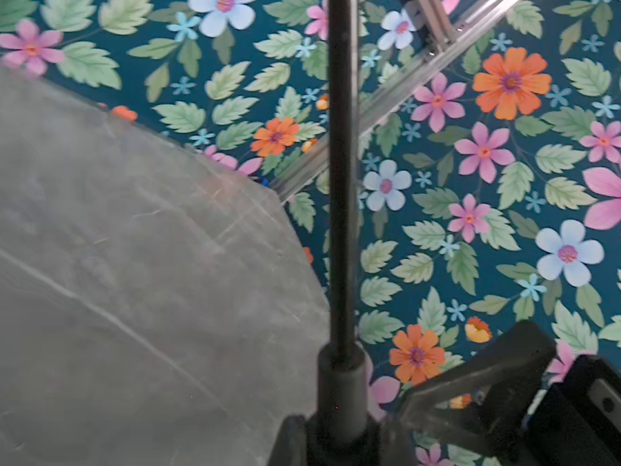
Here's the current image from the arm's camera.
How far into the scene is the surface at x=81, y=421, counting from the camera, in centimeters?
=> ~32.6 cm
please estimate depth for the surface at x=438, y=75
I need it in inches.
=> ~29.5 in
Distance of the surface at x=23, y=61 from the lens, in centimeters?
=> ~48.6 cm
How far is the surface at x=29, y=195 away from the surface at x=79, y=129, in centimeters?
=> ~12.0 cm
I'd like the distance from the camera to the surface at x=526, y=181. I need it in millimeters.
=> ~678 mm
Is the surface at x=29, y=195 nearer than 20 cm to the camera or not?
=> nope
